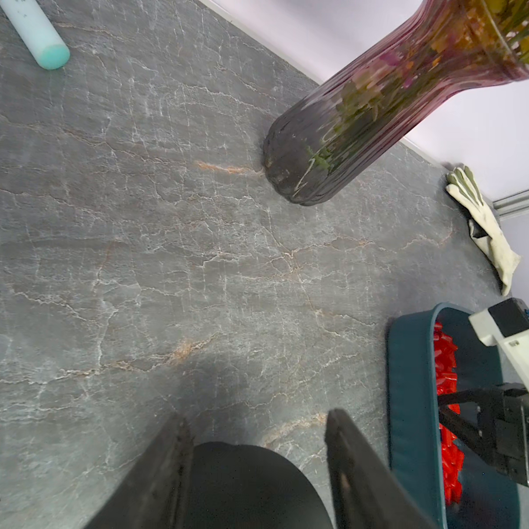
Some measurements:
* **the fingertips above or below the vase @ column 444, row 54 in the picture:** below
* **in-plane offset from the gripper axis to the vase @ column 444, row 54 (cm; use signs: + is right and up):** (13, 11)
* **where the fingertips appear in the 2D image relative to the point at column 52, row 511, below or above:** above
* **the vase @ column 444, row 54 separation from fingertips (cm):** 24
